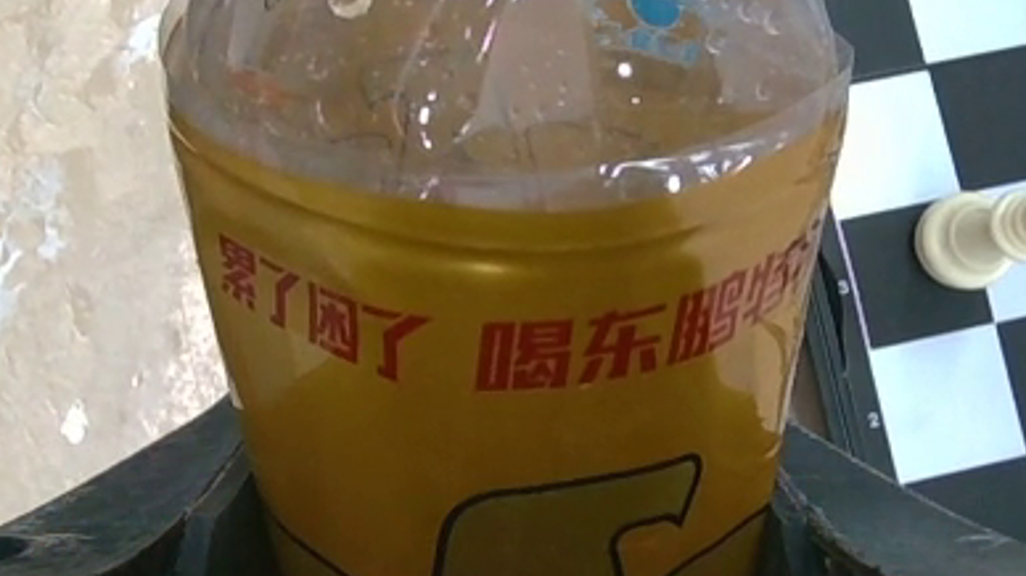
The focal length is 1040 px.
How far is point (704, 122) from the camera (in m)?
0.07
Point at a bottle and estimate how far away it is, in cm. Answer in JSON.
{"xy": [509, 62], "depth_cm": 6.8}
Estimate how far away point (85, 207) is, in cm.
28.7
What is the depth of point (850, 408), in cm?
27.1
